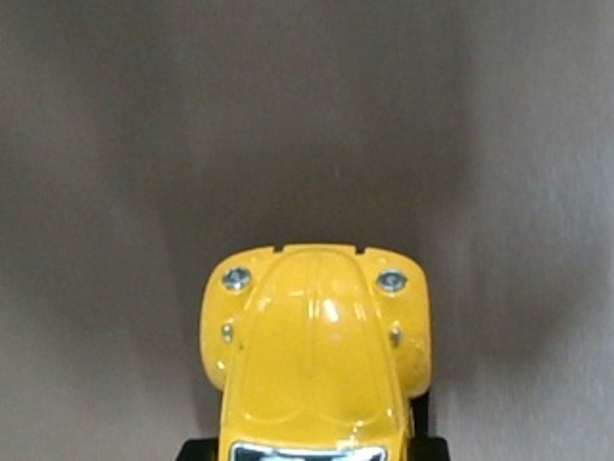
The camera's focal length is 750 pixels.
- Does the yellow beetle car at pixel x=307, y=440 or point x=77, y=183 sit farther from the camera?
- Point x=77, y=183
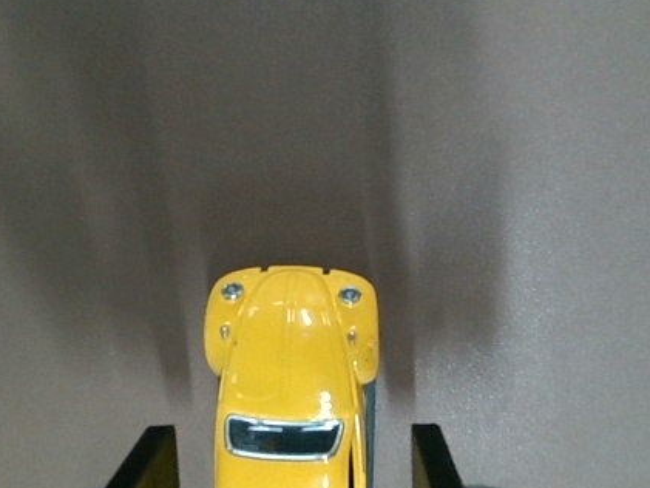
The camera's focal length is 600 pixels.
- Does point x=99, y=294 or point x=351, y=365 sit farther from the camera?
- Point x=99, y=294
